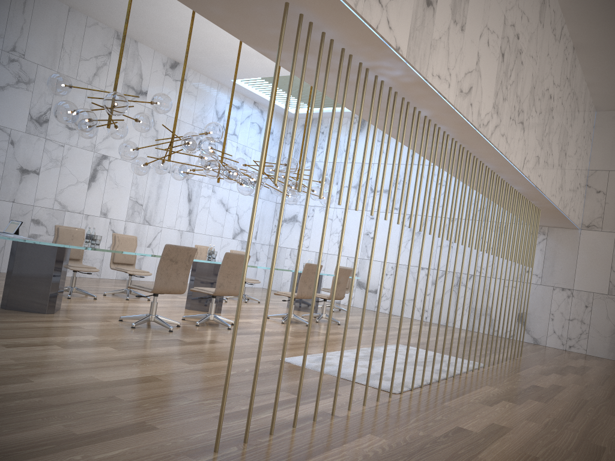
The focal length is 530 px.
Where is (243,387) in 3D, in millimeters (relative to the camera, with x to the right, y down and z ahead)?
(-502, 1233, 4180)

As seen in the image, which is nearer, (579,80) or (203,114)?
(579,80)

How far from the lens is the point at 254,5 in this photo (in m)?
3.13

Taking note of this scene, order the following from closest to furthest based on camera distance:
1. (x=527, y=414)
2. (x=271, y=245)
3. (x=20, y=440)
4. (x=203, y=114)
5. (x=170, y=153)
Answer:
1. (x=20, y=440)
2. (x=527, y=414)
3. (x=170, y=153)
4. (x=203, y=114)
5. (x=271, y=245)

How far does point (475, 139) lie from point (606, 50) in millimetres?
4684

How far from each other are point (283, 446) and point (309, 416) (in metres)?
0.66

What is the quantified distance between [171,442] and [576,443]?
3.05 meters

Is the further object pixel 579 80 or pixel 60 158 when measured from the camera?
pixel 60 158

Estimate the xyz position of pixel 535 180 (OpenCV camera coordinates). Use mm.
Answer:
(3039, -669, 7102)

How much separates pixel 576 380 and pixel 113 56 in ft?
32.7

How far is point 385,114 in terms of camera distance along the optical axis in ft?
13.2

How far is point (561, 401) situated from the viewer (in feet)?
18.2

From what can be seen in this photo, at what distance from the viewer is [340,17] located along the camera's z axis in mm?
3116

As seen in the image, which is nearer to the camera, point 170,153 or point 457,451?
point 457,451

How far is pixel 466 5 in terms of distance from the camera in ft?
14.4

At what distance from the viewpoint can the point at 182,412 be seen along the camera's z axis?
3.37m

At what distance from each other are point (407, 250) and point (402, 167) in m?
2.12

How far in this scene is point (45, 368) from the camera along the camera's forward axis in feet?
12.7

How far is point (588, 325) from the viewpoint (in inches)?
421

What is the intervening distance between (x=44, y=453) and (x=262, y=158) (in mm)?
1776

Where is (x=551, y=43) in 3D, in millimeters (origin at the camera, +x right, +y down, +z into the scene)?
(3253, -2493, 7097)

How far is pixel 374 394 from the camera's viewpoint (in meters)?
4.62

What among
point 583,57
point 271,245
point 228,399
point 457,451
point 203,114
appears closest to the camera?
point 457,451
